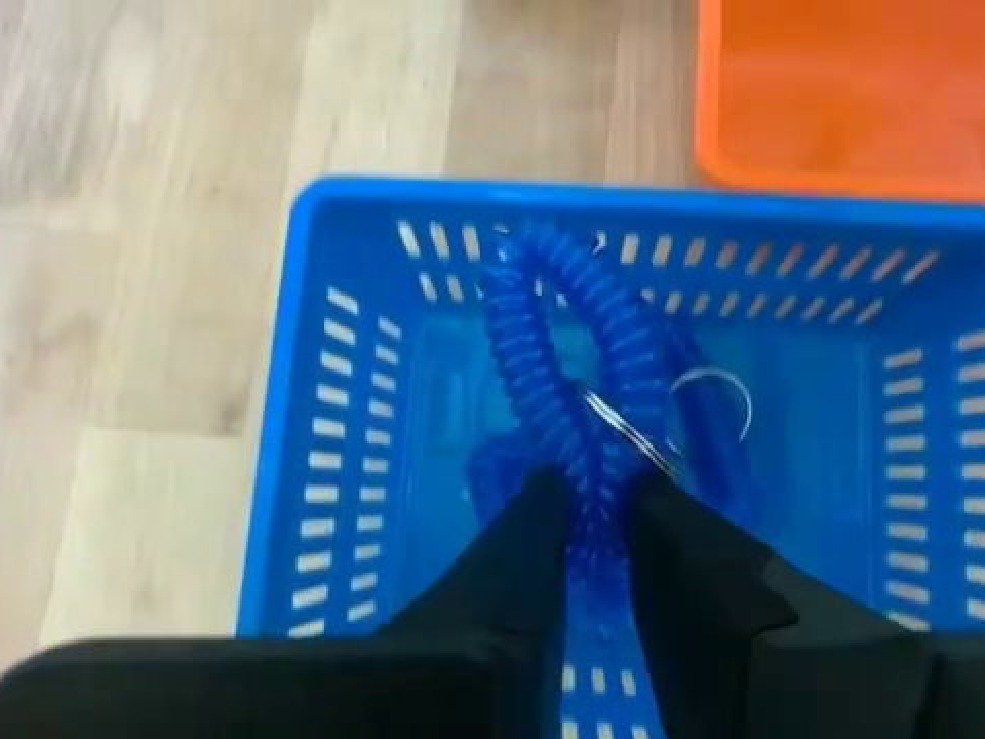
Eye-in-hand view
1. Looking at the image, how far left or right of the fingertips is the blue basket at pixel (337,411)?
5.2 centimeters to the left.
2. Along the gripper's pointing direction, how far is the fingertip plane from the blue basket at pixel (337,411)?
3.9 centimeters.
